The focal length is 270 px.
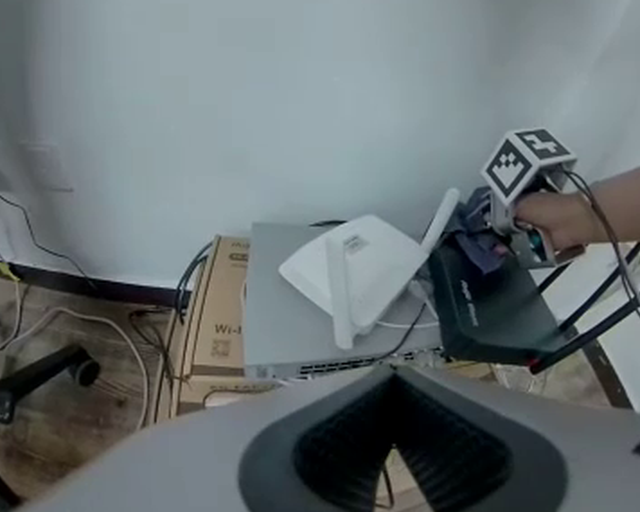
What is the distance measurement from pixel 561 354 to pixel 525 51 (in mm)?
421

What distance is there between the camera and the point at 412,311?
32.5 cm

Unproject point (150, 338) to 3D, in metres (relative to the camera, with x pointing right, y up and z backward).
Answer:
(-0.387, -0.186, -0.589)

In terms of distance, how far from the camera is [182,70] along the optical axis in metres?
0.299

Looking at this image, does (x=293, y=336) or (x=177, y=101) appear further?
(x=177, y=101)

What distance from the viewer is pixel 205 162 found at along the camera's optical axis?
15.65 inches

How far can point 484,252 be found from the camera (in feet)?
1.148

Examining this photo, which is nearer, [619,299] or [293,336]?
[293,336]

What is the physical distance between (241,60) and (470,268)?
0.410 metres

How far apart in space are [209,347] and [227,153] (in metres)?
0.263

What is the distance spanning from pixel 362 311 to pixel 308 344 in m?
0.066

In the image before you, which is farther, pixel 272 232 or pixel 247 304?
pixel 272 232

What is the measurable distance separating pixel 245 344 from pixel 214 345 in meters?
0.066

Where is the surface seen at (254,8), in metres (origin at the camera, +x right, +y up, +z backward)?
(-0.093, 0.279, -0.248)

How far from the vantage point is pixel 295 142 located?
1.246 ft

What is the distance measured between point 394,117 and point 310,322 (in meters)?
0.299

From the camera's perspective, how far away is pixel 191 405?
0.357 m

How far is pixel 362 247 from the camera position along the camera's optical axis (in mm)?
349

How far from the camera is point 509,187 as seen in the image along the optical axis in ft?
0.806

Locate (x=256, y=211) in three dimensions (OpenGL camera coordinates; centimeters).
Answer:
(-10.8, 7.4, -46.1)

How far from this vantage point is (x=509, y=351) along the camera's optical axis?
26.1 cm
